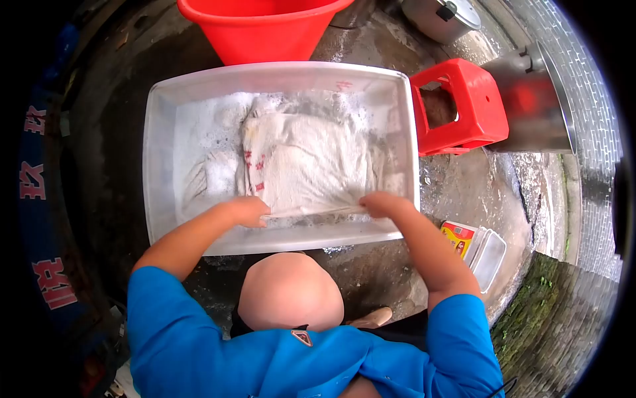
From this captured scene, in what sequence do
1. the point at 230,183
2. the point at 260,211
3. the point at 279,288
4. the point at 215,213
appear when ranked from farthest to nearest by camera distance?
1. the point at 230,183
2. the point at 260,211
3. the point at 215,213
4. the point at 279,288

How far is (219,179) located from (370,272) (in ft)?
1.888

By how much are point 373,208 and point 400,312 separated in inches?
23.55

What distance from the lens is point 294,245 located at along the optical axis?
1.494 feet

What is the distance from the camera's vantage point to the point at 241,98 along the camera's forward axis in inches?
19.20

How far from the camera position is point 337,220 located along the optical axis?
58.8 cm

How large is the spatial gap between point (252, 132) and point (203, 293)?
1.844ft

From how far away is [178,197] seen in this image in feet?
1.625

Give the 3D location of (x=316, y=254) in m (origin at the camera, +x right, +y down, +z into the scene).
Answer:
(-0.010, 0.146, 0.634)

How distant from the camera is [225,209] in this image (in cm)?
37.1

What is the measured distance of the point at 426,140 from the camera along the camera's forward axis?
23.21 inches

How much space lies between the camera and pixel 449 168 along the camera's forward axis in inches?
27.61

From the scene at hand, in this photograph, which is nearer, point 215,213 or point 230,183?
point 215,213

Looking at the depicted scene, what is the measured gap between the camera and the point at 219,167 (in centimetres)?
50.7

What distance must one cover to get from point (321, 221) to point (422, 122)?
18.00 inches

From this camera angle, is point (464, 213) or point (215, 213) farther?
point (464, 213)

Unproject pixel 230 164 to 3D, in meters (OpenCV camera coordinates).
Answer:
(-0.246, -0.120, 0.517)

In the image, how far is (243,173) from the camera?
0.522 meters

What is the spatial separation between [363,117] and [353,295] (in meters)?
0.603

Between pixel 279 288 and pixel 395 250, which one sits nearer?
pixel 279 288

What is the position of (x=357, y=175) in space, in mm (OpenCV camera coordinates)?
(108, -92, 560)

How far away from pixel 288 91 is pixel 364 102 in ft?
0.742

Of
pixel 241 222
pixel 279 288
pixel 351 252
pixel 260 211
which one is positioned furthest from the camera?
pixel 351 252
